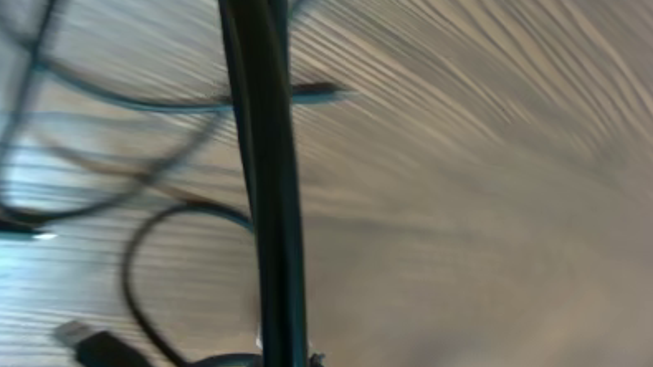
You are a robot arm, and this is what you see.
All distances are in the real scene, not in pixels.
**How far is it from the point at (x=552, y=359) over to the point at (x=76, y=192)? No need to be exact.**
60 centimetres.

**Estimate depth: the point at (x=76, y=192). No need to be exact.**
25 centimetres.

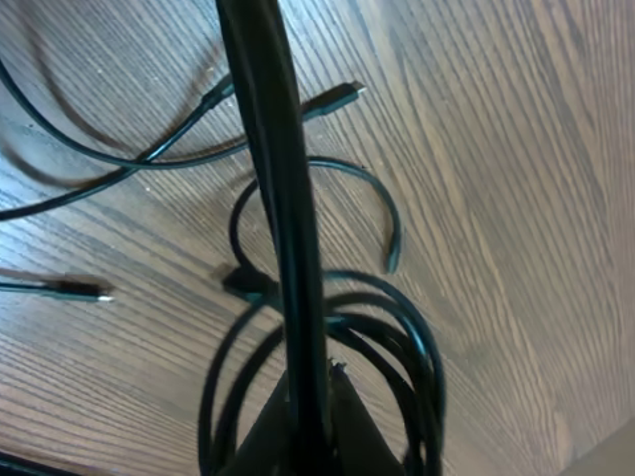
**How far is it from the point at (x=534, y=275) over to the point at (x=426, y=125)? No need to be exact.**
22 centimetres.

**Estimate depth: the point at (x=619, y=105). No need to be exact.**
34 centimetres.

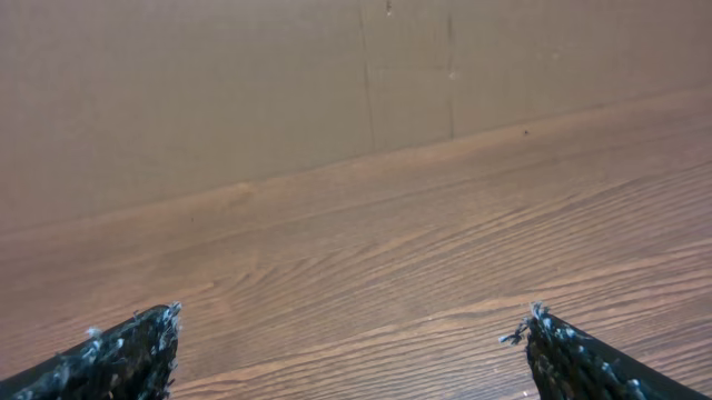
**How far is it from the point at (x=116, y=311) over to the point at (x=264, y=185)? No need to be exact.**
28 centimetres.

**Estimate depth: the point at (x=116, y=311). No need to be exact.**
37 centimetres.

